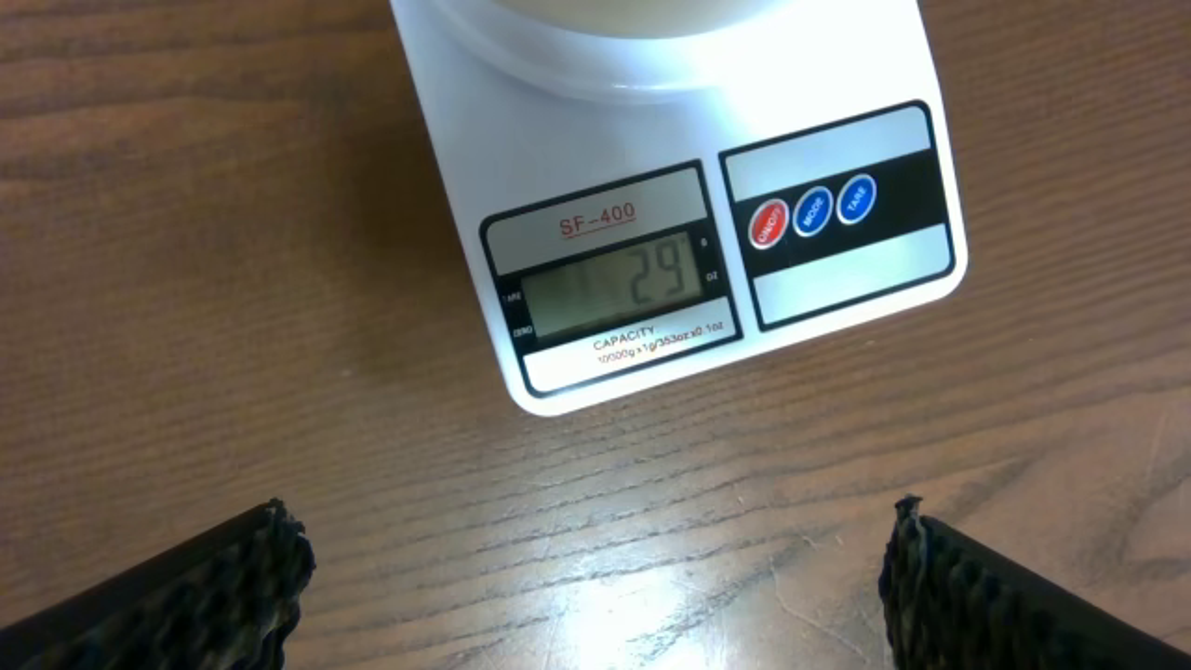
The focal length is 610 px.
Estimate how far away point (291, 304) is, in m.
0.186
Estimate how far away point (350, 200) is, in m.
0.187
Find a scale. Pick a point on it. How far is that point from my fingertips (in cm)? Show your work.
Where the fingertips would meet: pixel (593, 550), depth ≈ 9.5 cm
Scale: pixel (700, 179), depth ≈ 17.6 cm
Forward = object depth - fingertip depth = 17.6 - 9.5 = 8.1 cm
Right of the fingertips ≈ 3.0 cm
Down from the fingertips ≈ -7.9 cm
Distance = √(forward² + right² + down²) = √(8.1² + 3.0² + (-7.9)²) = 11.7 cm
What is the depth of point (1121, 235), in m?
0.210
